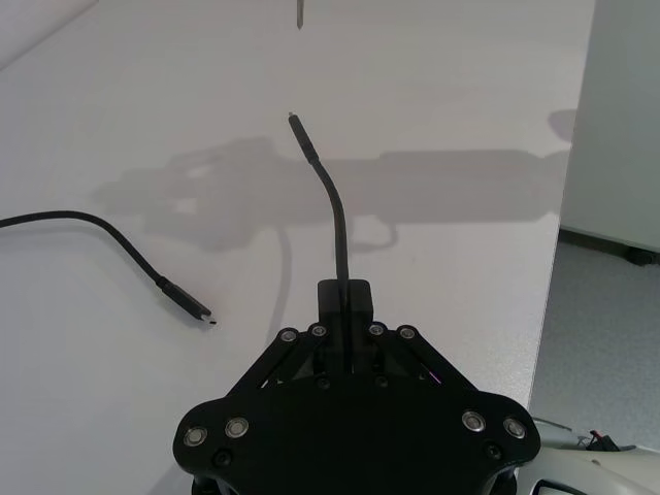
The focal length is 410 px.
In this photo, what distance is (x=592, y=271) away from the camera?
1.360 meters

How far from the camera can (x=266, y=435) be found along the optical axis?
0.323 feet

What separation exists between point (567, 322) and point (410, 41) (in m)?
1.169

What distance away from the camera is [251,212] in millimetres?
261

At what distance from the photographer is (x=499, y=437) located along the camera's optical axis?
97 millimetres

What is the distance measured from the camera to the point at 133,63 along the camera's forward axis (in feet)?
1.263

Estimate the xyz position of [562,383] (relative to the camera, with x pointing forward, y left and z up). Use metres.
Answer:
(1.131, -0.657, -0.377)

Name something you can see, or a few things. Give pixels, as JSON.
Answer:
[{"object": "black cable", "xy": [184, 301]}]

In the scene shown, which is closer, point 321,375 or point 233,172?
point 321,375

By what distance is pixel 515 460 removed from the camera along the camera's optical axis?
3.63 inches

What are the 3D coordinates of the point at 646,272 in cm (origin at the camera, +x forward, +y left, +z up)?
(135.4, -106.9, -8.0)

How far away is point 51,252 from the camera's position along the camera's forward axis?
0.246m

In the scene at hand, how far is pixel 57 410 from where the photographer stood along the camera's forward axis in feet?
0.623

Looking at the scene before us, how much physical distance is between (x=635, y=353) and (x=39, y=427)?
1452 mm

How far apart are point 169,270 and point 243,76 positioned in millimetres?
205

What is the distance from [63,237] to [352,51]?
0.287 meters

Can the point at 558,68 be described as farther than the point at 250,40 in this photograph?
No

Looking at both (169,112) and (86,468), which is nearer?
(86,468)
